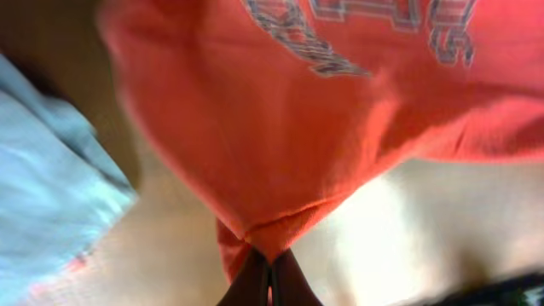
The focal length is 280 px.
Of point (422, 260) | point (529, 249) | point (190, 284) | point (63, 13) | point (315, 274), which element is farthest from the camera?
point (529, 249)

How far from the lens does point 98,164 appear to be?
227 millimetres

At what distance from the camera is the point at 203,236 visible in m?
0.300

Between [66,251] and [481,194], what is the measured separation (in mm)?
482

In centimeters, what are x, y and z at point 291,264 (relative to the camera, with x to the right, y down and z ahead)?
(0.5, 2.9, 7.3)

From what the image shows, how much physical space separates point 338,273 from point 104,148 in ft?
1.047

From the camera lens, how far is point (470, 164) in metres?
0.353

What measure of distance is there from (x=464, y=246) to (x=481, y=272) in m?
0.088

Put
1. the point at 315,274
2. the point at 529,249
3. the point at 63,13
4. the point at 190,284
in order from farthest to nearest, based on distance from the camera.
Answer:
the point at 529,249 > the point at 315,274 > the point at 190,284 > the point at 63,13

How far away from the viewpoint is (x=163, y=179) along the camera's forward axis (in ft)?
0.867

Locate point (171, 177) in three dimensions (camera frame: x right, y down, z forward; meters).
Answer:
(-0.096, 0.024, 0.265)

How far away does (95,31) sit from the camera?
0.207 m

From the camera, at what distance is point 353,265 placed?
0.375m

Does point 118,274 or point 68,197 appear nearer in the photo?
point 68,197

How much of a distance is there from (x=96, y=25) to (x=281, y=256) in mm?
224

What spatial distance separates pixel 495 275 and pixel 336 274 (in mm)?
318

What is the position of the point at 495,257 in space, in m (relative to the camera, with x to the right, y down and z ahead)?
(0.369, 0.173, 0.450)

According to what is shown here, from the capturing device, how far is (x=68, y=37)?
0.671 feet

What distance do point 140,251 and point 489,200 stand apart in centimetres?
46.0

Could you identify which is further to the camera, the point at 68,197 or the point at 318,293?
the point at 318,293

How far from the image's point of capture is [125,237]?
0.913 feet

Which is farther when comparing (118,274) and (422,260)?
(422,260)

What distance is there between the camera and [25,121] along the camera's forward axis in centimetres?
16.3
